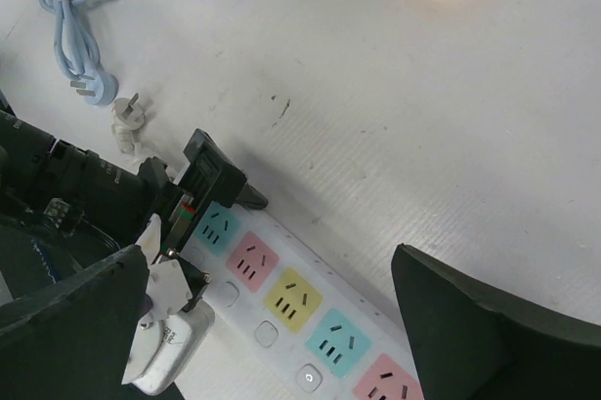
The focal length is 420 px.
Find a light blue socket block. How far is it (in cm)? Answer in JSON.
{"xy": [341, 345], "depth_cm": 26.9}
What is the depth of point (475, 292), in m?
0.099
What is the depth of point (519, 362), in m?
0.074
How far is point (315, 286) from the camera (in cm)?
28.5
